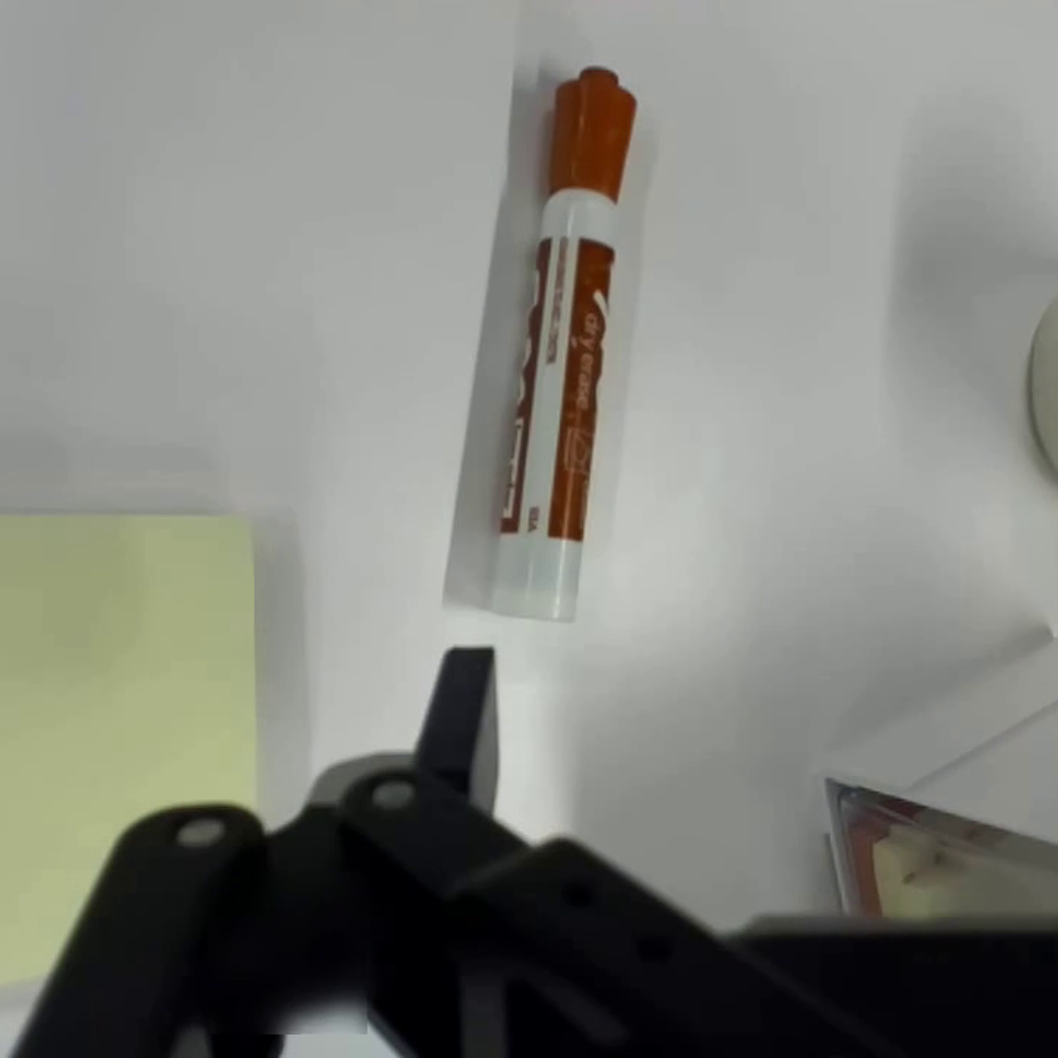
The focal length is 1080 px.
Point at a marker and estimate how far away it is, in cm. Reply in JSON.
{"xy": [592, 119], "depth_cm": 22.8}
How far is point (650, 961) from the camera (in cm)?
8.4
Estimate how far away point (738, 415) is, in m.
0.27
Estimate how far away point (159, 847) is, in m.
0.10
